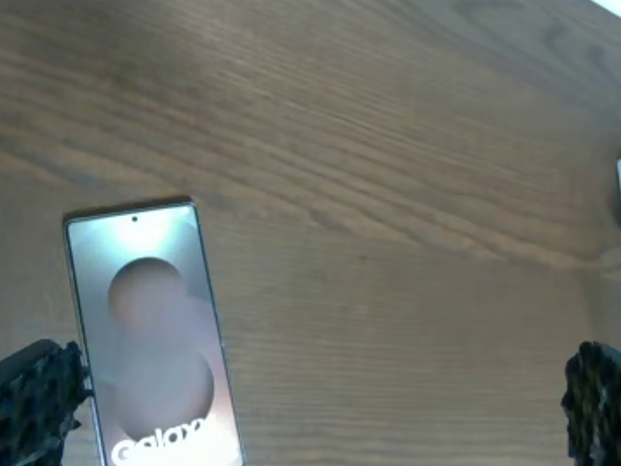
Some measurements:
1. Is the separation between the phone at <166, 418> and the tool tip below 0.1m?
no
